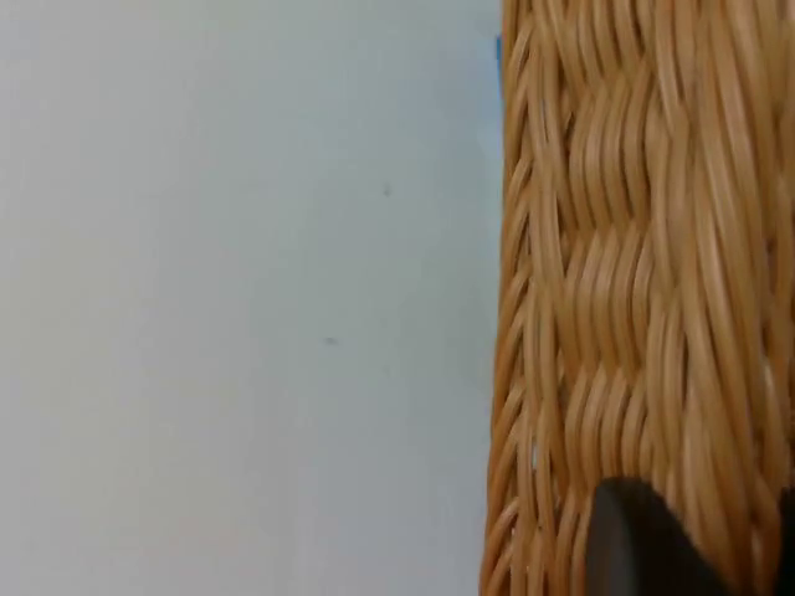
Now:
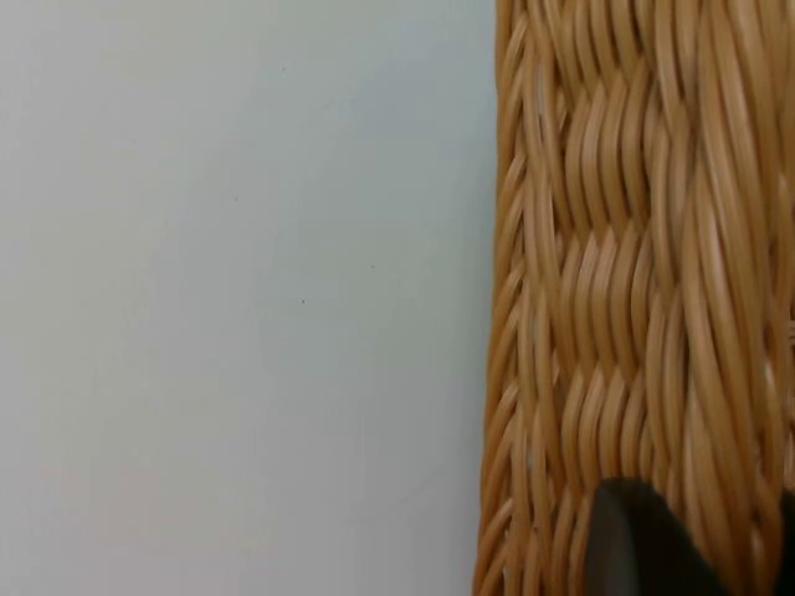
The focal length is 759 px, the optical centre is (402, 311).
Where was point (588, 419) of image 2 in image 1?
moved
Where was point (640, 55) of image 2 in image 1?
moved
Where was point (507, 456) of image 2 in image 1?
moved
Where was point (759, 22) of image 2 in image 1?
moved
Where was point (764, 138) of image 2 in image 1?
moved
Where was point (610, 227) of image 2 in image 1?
moved
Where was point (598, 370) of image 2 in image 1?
moved
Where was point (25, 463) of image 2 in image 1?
out of view
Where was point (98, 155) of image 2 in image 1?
out of view
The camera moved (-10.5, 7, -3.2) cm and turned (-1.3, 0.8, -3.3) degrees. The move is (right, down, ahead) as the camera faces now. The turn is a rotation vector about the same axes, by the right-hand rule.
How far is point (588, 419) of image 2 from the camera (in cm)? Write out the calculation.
In image 1: it moved, so can't triangulate
Estimated depth ~ 12.0 cm
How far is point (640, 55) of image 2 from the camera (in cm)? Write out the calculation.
In image 1: it moved, so can't triangulate
Estimated depth ~ 12.2 cm
